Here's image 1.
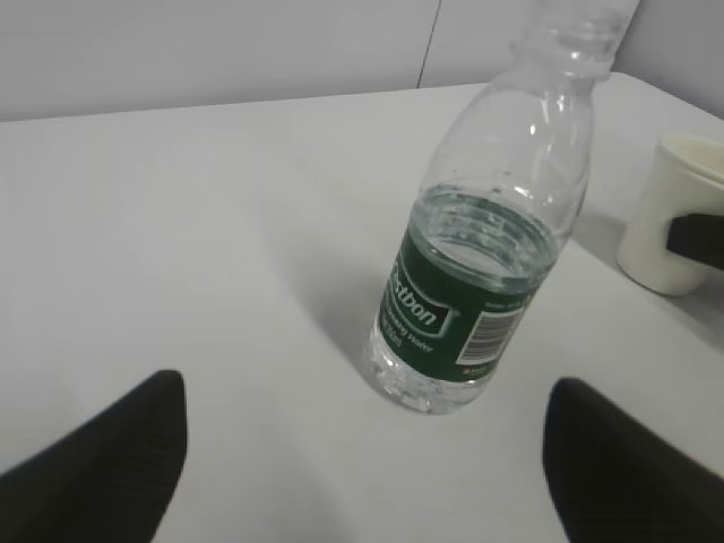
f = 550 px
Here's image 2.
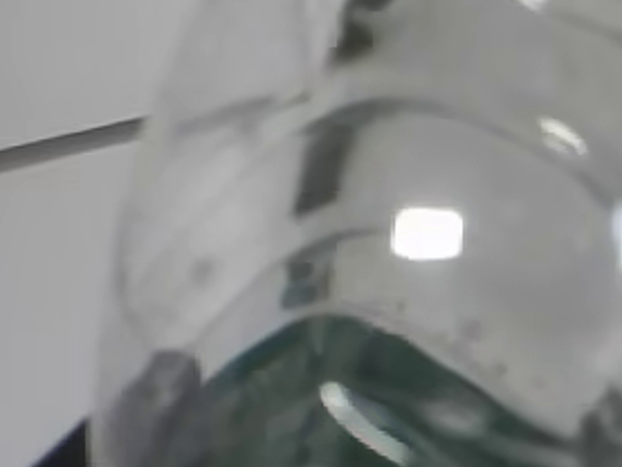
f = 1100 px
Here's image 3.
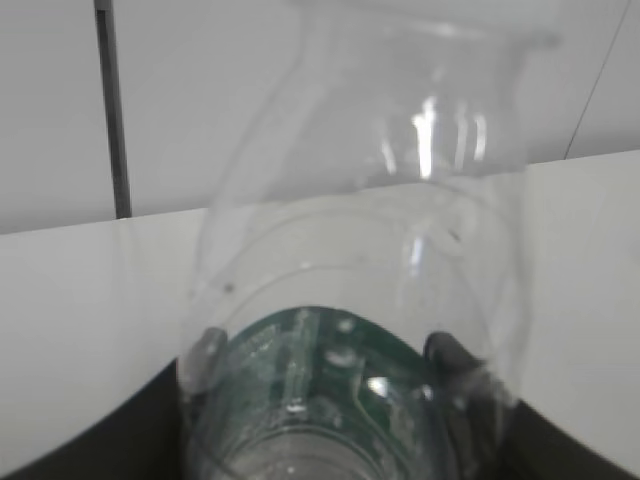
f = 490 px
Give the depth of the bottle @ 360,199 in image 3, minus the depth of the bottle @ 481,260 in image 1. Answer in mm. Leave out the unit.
141

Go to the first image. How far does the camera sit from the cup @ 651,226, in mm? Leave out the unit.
343

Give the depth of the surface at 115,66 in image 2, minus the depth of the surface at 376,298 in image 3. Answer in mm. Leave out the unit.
136

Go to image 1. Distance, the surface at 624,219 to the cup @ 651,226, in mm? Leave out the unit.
99

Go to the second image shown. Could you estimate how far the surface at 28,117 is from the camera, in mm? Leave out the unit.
379

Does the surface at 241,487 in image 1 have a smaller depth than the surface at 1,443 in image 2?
yes

